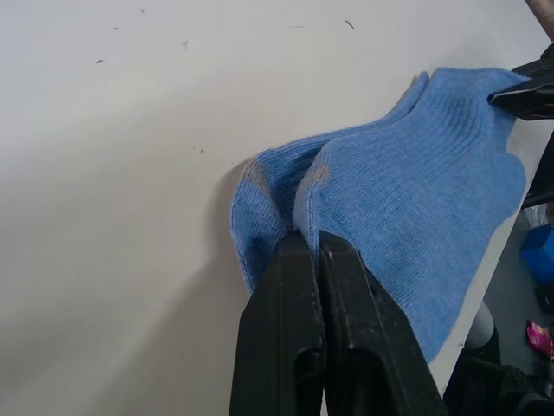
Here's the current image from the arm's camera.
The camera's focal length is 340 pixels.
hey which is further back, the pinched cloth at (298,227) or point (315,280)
The pinched cloth at (298,227)
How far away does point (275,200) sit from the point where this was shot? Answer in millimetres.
114 mm
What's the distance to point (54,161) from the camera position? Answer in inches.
3.4 in
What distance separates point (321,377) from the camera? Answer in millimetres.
58 mm
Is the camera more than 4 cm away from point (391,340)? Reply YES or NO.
YES
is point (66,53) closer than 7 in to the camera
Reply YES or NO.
YES
